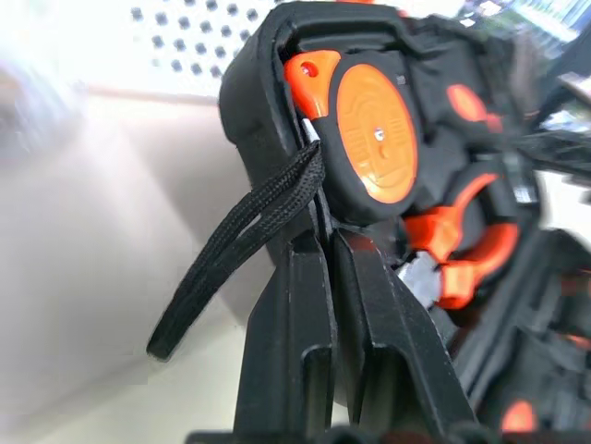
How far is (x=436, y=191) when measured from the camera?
0.142 m

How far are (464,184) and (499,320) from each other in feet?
0.196

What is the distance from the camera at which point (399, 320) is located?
2.48 inches

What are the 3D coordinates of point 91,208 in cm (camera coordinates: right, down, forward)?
(-9.7, -0.7, 17.3)

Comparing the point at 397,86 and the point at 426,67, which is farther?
the point at 426,67

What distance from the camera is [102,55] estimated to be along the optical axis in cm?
20.8

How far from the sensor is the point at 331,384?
0.060m

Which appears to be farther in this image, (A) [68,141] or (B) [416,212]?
(A) [68,141]

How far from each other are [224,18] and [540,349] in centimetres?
24.9

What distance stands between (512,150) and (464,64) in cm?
5.3

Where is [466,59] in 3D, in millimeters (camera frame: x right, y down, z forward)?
(90, -86, 188)

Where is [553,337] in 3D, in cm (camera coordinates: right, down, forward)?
(12.3, 5.4, 17.1)

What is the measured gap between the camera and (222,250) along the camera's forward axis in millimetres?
83

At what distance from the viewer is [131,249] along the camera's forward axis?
16.6 centimetres

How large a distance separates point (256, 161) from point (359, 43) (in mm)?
63

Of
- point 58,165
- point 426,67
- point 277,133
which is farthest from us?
point 58,165

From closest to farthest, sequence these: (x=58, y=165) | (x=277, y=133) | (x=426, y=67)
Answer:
(x=277, y=133), (x=426, y=67), (x=58, y=165)

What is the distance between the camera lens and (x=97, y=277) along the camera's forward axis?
0.494 feet

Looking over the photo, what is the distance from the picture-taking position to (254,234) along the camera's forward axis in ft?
0.272

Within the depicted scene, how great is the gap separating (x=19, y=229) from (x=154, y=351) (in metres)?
0.109

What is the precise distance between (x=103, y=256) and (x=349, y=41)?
0.133 metres

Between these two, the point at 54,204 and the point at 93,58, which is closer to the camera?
the point at 54,204

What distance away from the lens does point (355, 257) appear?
0.078m
